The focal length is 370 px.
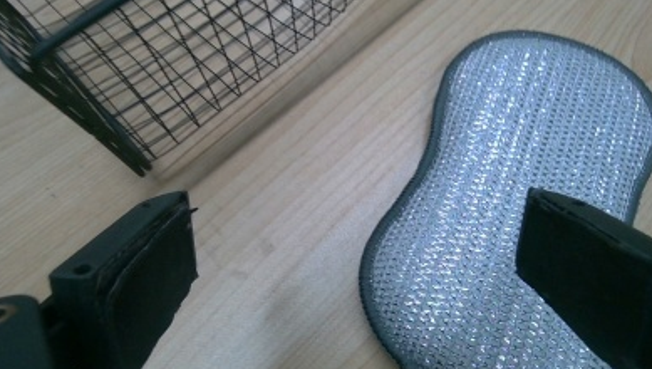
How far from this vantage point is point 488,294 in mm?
142

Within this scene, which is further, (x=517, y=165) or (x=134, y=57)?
(x=134, y=57)

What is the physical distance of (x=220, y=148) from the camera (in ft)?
0.610

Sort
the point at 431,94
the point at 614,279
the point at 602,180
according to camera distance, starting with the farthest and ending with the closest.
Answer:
the point at 431,94
the point at 602,180
the point at 614,279

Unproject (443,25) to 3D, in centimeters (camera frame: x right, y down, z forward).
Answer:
(6.7, -9.1, 20.9)

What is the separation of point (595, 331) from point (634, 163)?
0.419ft

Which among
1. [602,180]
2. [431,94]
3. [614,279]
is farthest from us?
[431,94]

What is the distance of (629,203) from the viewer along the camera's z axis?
157mm

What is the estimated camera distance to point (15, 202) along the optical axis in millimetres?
181

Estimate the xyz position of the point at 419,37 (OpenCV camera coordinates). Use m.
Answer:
(0.053, -0.083, 0.207)

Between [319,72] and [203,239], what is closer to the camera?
[203,239]

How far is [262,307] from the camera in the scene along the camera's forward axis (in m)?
0.156

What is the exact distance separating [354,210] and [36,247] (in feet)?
0.507

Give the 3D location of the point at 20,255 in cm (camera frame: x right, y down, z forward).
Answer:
(-14.7, 3.4, 17.0)

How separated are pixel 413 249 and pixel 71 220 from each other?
0.164 m

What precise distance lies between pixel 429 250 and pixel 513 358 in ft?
0.156

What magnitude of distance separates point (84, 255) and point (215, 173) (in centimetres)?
12.3

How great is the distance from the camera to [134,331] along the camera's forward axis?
2.55 inches

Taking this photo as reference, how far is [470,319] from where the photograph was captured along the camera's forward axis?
138 mm

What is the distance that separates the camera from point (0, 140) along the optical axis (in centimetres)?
19.5

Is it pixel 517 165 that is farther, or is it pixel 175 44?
pixel 175 44

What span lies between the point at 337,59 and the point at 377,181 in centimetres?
7.6

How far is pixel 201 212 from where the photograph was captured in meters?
0.174
